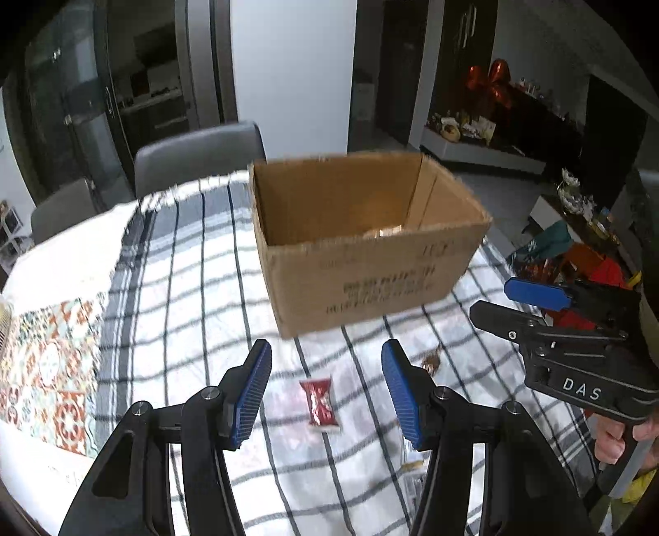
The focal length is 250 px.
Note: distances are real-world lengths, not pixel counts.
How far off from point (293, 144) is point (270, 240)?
112.6cm

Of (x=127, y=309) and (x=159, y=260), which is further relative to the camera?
(x=159, y=260)

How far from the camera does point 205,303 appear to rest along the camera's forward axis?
12.59 inches

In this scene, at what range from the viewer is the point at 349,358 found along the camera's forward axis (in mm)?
281

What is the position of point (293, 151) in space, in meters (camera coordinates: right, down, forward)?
(-0.183, -0.718, 1.269)

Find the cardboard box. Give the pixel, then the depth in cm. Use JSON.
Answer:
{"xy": [362, 247], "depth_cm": 19.3}

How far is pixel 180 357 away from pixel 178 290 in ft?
0.355

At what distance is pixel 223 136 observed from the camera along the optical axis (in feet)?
1.734

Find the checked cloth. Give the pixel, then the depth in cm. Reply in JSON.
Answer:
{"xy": [185, 297], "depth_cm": 32.4}

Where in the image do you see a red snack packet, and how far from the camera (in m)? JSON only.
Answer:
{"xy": [321, 402], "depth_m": 0.231}

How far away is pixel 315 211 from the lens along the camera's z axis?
0.330m

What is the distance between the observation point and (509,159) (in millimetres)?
2006

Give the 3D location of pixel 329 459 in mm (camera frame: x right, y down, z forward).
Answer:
(3, 180, 209)

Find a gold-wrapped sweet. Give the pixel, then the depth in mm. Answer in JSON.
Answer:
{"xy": [432, 359], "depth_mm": 265}

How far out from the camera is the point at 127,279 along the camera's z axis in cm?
33.9

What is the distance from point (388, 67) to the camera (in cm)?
220.3

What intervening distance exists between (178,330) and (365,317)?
0.797ft

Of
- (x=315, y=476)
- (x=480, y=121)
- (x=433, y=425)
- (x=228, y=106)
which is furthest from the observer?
(x=480, y=121)

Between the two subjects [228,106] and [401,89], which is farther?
[401,89]

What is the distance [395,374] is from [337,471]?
18.4 cm

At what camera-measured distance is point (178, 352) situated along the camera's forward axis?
10.69 inches
